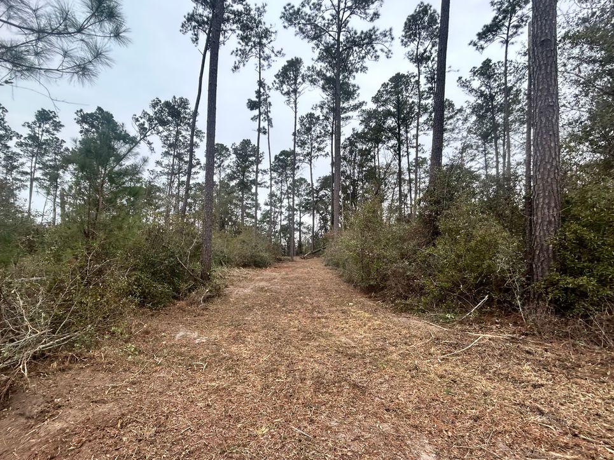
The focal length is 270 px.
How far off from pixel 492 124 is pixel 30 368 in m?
23.1

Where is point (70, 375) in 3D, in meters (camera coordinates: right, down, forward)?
(-2.32, 1.44, 2.33)

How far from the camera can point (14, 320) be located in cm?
247

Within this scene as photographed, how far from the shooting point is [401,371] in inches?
107

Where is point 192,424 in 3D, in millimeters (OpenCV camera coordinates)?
(-852, 1434, 1814)

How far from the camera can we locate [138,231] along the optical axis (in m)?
5.20

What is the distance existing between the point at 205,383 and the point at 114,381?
87 centimetres

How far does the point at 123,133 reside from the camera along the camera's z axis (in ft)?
15.9

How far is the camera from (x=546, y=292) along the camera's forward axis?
11.9ft

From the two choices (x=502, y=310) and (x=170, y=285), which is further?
(x=170, y=285)

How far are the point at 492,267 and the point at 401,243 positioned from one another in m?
2.54

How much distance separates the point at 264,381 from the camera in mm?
2490

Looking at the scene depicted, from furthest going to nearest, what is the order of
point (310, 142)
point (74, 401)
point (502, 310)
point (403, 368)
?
point (310, 142), point (502, 310), point (403, 368), point (74, 401)

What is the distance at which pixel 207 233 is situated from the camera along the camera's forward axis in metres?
6.56

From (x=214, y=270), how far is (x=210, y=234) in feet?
8.07

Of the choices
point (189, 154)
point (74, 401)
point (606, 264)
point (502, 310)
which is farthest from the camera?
point (189, 154)

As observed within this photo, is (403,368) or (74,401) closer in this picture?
(74,401)

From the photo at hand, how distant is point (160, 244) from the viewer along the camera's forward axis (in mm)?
5877

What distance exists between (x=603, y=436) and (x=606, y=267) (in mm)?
2293

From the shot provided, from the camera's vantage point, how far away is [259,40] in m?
10.6

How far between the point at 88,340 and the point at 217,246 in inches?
343

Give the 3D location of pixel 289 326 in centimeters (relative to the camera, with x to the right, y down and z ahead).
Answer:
(-31, 155, 421)

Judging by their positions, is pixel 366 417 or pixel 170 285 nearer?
pixel 366 417
